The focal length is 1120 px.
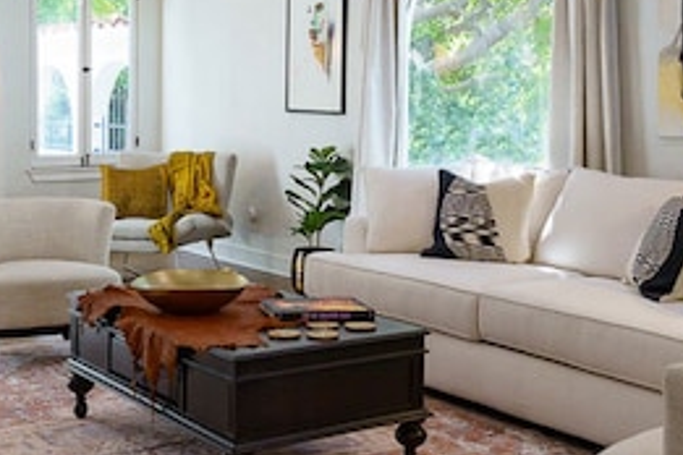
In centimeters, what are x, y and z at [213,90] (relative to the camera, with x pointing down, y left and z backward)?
(-107, 100, -855)

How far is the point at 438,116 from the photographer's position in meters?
6.77

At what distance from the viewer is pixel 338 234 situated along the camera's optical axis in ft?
24.3

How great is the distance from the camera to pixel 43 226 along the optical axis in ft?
17.8

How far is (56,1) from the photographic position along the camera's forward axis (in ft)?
27.8

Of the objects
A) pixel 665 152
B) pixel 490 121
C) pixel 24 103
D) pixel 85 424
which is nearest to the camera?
pixel 85 424

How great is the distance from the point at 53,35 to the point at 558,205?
15.8 ft

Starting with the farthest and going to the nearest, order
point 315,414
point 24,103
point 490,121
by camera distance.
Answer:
1. point 24,103
2. point 490,121
3. point 315,414

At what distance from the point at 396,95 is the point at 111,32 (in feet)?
10.0

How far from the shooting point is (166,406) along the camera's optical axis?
3707mm

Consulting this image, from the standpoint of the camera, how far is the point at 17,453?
395 centimetres

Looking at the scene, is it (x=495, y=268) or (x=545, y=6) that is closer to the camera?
(x=495, y=268)

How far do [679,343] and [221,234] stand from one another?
417cm

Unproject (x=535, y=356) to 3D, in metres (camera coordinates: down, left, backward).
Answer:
(0.48, -0.72, -4.33)

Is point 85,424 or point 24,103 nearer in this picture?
point 85,424

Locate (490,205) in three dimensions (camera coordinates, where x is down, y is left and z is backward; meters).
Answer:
(-0.11, -0.69, -5.26)

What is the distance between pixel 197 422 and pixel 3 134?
5.31 m

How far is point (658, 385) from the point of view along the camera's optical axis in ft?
12.6

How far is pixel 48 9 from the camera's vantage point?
8.44 metres

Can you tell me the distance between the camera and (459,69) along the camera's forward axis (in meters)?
6.58

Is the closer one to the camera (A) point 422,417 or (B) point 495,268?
(A) point 422,417

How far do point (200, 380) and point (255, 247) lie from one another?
4.68 meters

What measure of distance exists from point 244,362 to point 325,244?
4.13m
